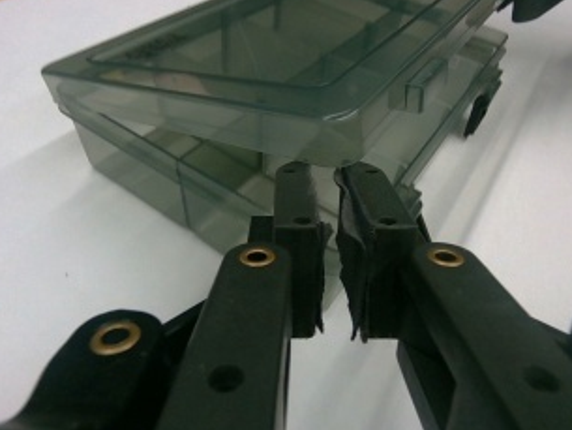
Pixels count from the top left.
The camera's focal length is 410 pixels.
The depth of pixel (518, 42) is 323 millimeters.
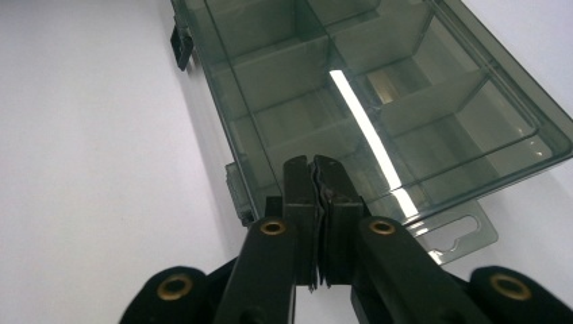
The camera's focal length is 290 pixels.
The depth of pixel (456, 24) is 150 millimeters.
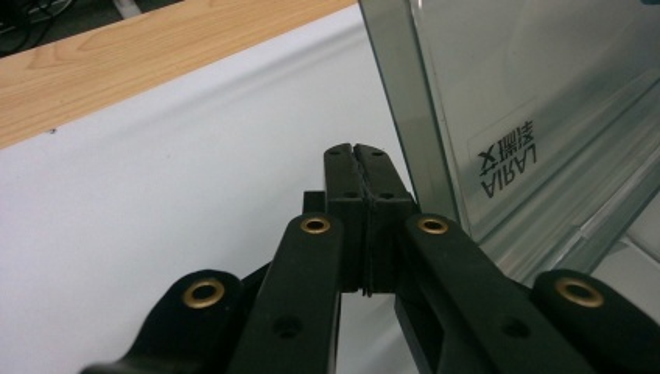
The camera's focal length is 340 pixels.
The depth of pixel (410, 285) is 76 millimeters.
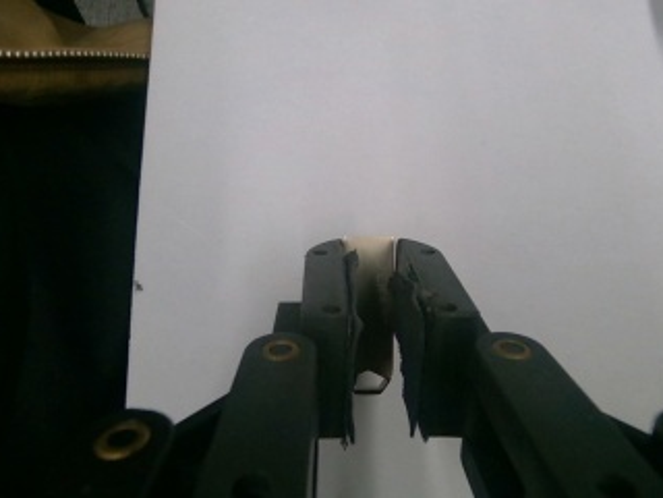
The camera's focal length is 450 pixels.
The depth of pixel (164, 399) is 123 millimeters.
